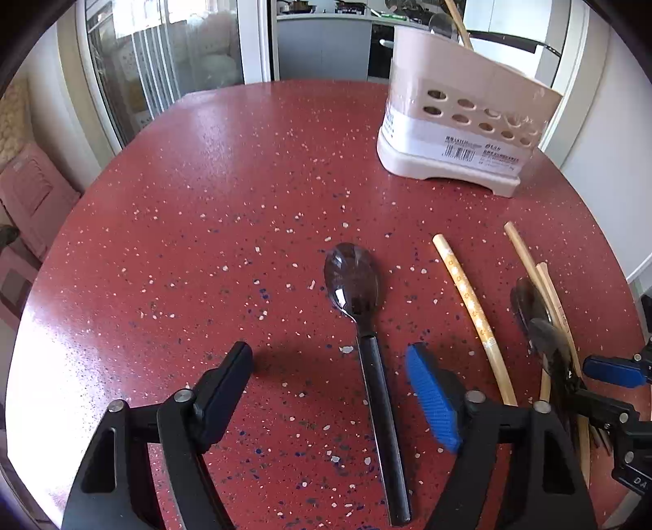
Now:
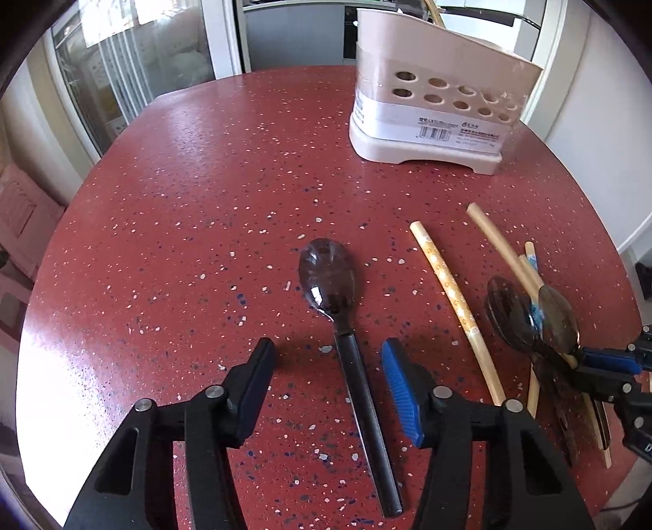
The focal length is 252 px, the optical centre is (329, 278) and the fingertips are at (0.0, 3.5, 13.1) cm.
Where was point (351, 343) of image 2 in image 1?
[372, 346]
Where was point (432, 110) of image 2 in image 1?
[459, 129]
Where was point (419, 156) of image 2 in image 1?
[444, 174]
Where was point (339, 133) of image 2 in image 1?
[366, 146]
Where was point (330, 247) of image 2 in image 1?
[355, 252]
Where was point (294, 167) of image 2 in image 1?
[322, 173]
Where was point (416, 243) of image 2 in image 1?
[438, 255]
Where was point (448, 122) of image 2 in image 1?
[473, 142]
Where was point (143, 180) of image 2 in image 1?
[168, 171]
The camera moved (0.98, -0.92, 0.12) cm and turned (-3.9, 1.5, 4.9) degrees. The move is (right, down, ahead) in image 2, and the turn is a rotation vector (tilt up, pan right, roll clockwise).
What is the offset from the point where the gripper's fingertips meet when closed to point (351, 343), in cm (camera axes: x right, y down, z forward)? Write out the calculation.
Match in image 1: (372, 346)
Lens distortion: small
With the camera's turn undone = (372, 346) rotated by (3.9, -1.5, -4.9) degrees = (369, 324)
Shift in y = 324 - 343 = -19 px
Pixels from centre = 324 - 278 = 46 px
Depth = (focal length * move down - pixels from centre * move ahead) / shift = (252 * (-0.92) - 46 * 0.12) / (-19) = (-231.84 - 5.52) / (-19) = -237.36 / (-19) = 12.5 cm
Right of the camera = (x - centre x) * depth / focal length = (351 - 329) * 12.5 / 252 = 1.1 cm
Down from the camera = (y - centre y) * depth / focal length = (343 - 278) * 12.5 / 252 = 3.2 cm
From the fingertips = (right, down, depth) - fingertips = (1.1, 3.2, 12.5) - (0.0, 3.5, 13.1) = (1.1, -0.3, -0.6) cm
Would closing now pinch that exact spot? yes
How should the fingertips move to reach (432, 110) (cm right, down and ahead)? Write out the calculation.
Match in image 1: (459, 129)
Lens distortion: noticeable, but triangulation still works here
With the camera's turn undone = (459, 129) rotated by (3.9, -1.5, -4.9) degrees = (442, 96)
Shift in y = 96 - 110 = -14 px
Pixels from centre = 96 - 278 = -182 px
Depth = (focal length * move down - pixels from centre * move ahead) / shift = (252 * (-0.92) - (-182) * 0.12) / (-14) = (-231.84 - (-21.84)) / (-14) = -210 / (-14) = 15.0 cm
Right of the camera: about 7.9 cm
Down from the camera: about -13.0 cm
From the fingertips = (right, down, depth) - fingertips = (7.9, -13.0, 15.0) - (0.0, 3.5, 13.1) = (7.9, -16.5, 1.9) cm
Would closing now pinch that exact spot? no
